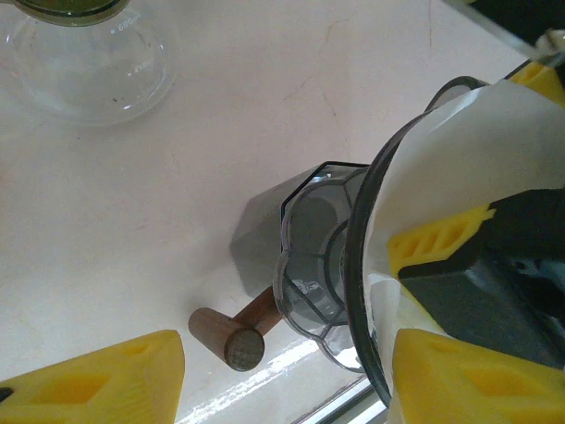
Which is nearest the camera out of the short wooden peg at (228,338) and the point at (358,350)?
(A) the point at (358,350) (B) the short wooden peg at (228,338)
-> (A) the point at (358,350)
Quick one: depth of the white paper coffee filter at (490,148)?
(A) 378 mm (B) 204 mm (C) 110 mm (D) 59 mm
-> (C) 110 mm
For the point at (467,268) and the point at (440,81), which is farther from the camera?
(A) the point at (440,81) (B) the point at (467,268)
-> (A) the point at (440,81)
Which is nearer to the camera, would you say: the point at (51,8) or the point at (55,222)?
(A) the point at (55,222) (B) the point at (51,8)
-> (B) the point at (51,8)
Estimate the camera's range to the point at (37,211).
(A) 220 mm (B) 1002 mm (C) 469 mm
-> (A) 220 mm
